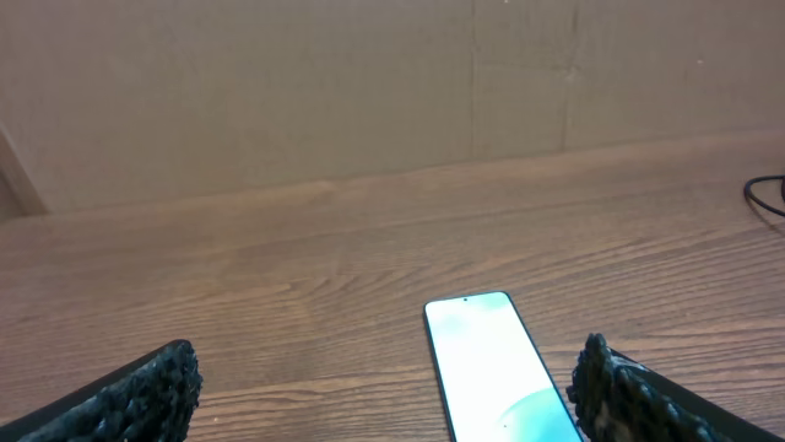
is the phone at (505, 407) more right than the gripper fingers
yes
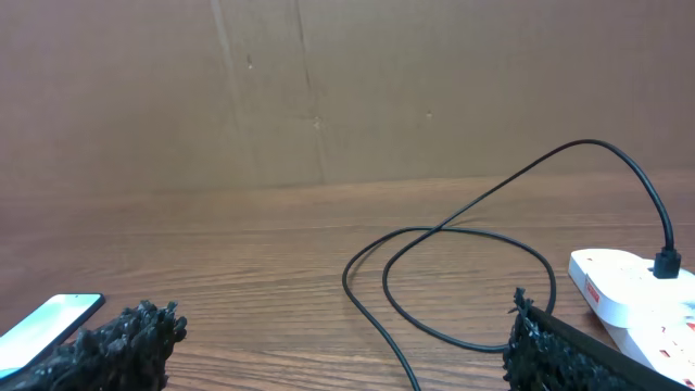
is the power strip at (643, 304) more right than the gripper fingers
yes
